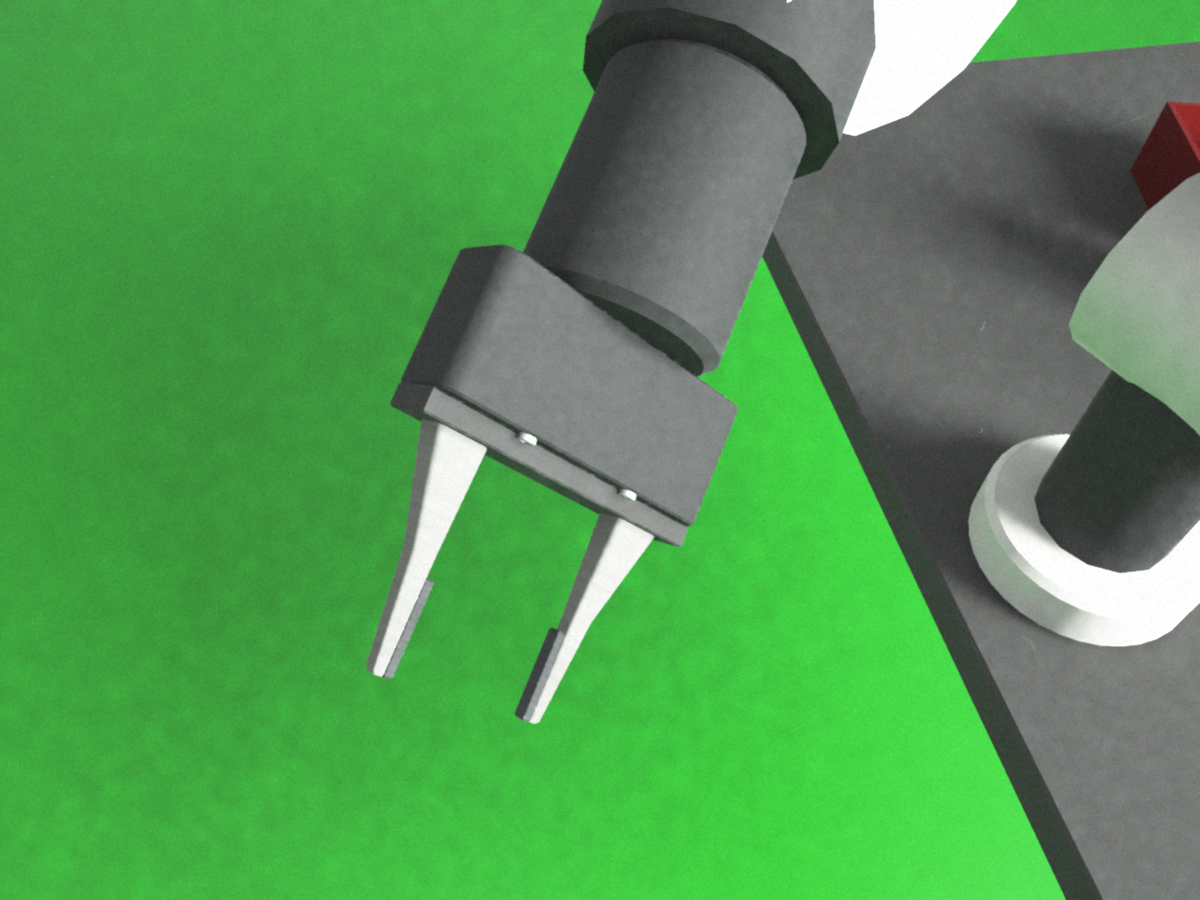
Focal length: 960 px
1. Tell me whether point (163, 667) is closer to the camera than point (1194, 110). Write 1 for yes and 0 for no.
0
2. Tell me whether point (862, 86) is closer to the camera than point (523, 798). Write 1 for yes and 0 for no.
1
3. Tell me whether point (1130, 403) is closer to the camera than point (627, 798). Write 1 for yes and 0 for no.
1
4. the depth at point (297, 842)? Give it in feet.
4.4ft
